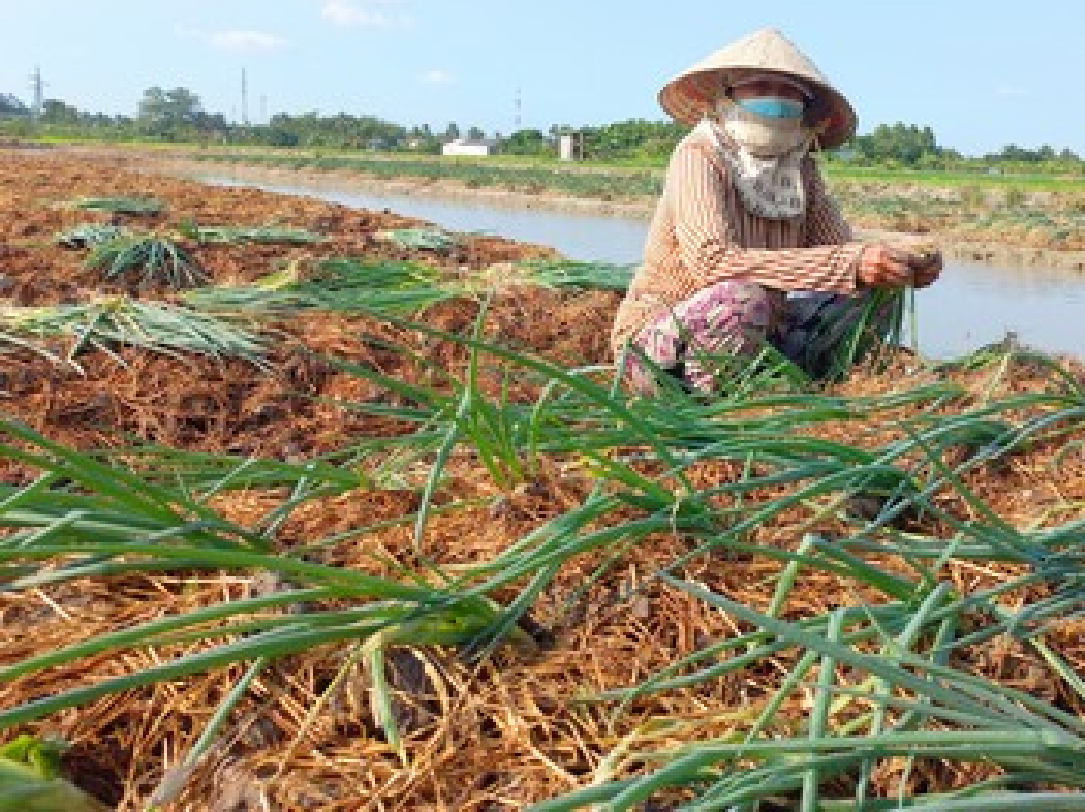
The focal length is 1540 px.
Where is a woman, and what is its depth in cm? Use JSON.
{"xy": [754, 230], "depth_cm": 373.8}
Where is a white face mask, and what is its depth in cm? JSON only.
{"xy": [761, 128], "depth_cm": 363.7}
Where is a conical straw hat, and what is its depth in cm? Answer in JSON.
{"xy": [751, 63], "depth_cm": 361.7}
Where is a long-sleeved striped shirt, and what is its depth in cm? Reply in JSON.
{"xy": [733, 240], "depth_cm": 356.1}
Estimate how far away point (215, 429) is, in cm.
376.6
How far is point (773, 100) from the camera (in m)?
3.619
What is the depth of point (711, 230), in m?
3.523
